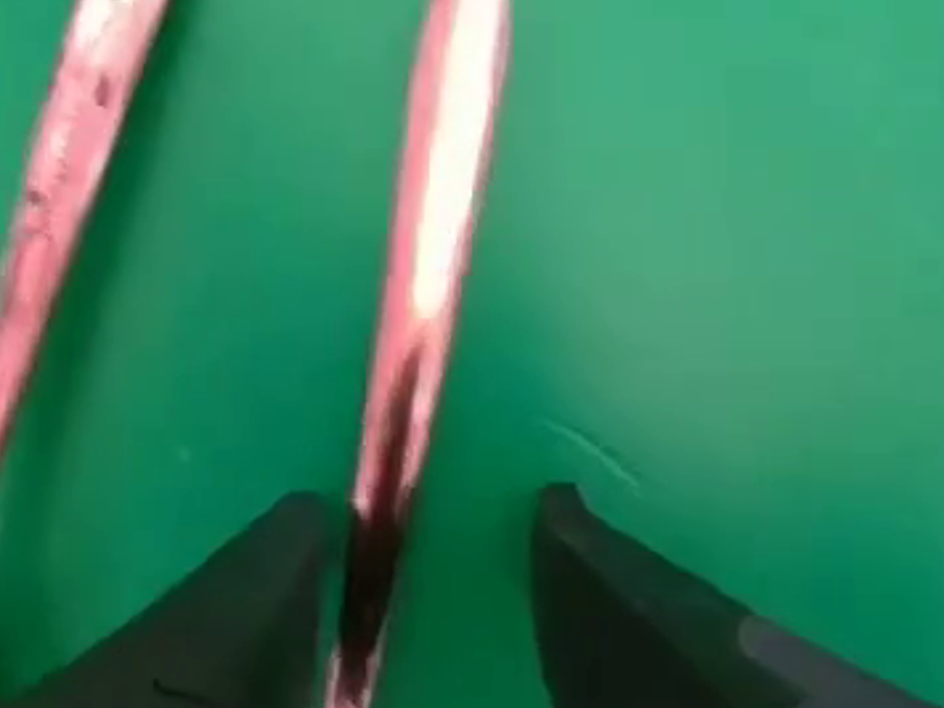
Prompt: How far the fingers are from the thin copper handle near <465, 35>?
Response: 5.8 centimeters

